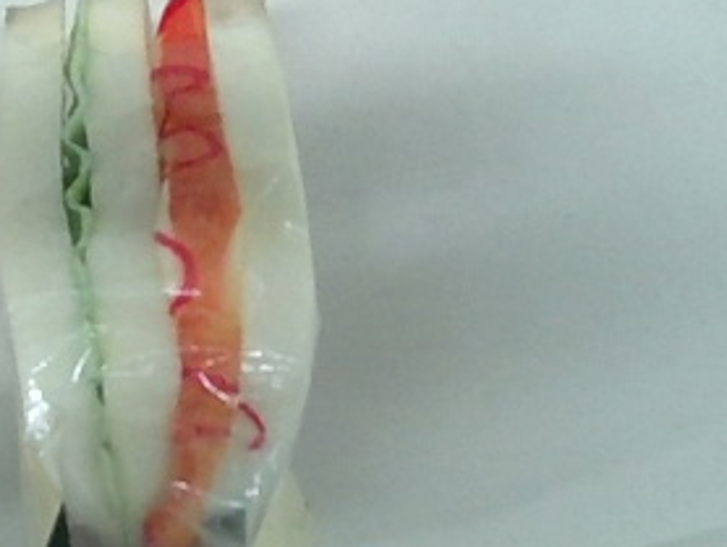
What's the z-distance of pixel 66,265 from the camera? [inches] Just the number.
5.0
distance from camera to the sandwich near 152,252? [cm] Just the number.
12.9
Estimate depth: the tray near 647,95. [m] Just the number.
0.286
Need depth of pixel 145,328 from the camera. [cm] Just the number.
12.6
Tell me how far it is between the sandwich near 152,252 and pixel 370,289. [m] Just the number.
0.149
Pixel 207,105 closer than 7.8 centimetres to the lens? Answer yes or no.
no
